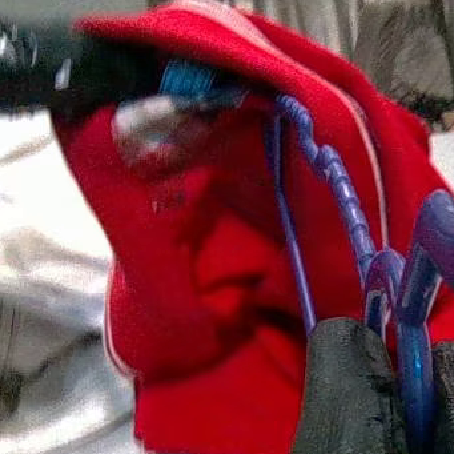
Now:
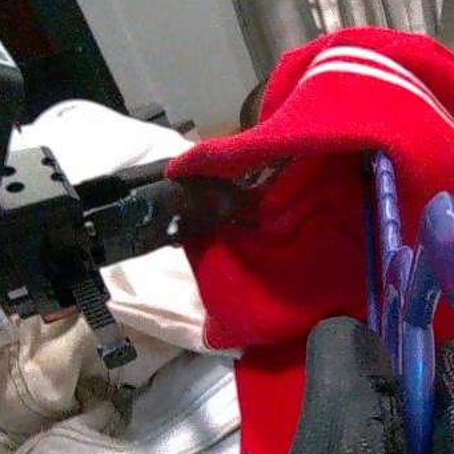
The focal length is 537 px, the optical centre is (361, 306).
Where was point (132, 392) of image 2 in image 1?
[21, 381]
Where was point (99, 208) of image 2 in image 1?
moved
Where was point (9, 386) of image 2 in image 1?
out of view
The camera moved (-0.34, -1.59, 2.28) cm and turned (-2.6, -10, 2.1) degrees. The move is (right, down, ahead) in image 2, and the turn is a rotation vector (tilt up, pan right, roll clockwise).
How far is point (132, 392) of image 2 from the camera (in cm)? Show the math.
Match in image 1: (21, 381)
Lens distortion: too large to triangulate
Depth by eye ≈ 32.4 cm
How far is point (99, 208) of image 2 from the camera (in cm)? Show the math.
Match in image 1: it moved, so can't triangulate
Depth by eye ≈ 20.9 cm
